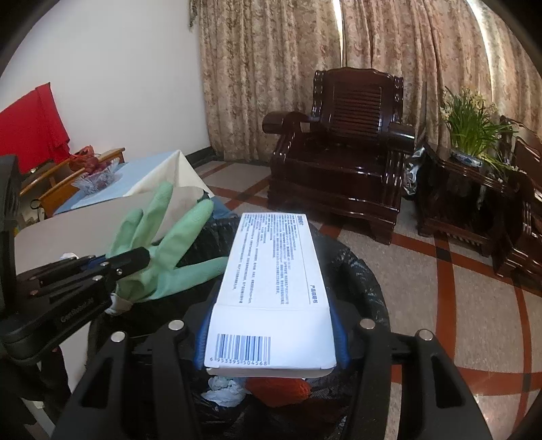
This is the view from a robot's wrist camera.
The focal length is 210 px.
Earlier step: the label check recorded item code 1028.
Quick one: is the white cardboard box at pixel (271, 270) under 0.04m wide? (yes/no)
No
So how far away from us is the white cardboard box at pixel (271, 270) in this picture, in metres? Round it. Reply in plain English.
The camera's distance to the white cardboard box at pixel (271, 270) comes out to 0.11m.
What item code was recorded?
The recorded item code was 1028.
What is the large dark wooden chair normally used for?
It is normally used for sitting on.
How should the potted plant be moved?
Keep it upright and support its base.
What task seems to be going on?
A white box with printed text is being put into or taken out of a black bag.
